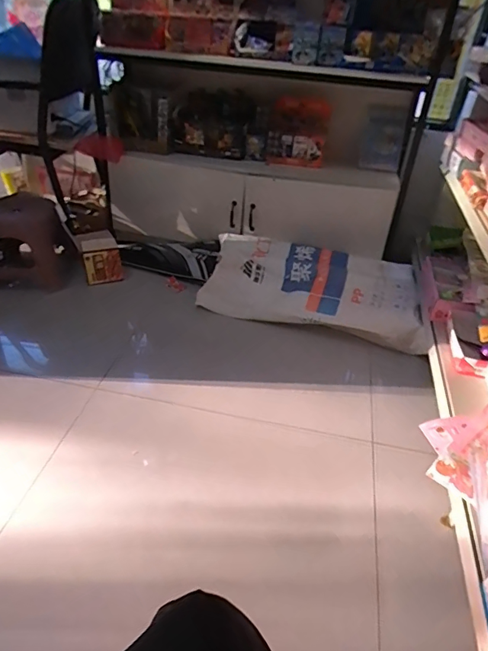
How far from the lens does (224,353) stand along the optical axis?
168.6 centimetres

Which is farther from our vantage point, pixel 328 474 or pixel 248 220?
pixel 248 220

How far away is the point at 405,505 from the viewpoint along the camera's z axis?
1.042m

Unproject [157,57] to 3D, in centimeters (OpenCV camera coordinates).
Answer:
(-30.8, -95.8, 161.4)

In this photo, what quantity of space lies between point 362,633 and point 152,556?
0.429 meters

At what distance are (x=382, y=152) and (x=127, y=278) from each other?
41.33 inches

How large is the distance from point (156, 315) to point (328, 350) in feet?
2.096

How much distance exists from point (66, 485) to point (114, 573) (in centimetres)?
22.9

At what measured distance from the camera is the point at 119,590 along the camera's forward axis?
2.915 feet

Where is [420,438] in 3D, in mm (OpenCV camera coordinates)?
(446, 285, 1140)

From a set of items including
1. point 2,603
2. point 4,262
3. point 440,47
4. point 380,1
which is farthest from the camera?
point 4,262

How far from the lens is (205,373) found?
170.4 cm

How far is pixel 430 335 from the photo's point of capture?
1.365 meters

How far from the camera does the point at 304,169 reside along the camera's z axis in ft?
5.528

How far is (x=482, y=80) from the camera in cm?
134.0

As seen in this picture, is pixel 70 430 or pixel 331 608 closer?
pixel 331 608

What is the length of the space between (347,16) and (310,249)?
0.756 meters

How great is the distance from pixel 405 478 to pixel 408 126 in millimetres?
1217

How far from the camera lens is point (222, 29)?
61.48 inches

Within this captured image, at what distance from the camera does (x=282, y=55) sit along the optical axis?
156.3 cm

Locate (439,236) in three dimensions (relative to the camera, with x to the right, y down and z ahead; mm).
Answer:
(716, -326, 1652)

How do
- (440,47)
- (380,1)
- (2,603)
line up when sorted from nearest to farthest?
(2,603)
(440,47)
(380,1)

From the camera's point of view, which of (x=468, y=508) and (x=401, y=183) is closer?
(x=468, y=508)
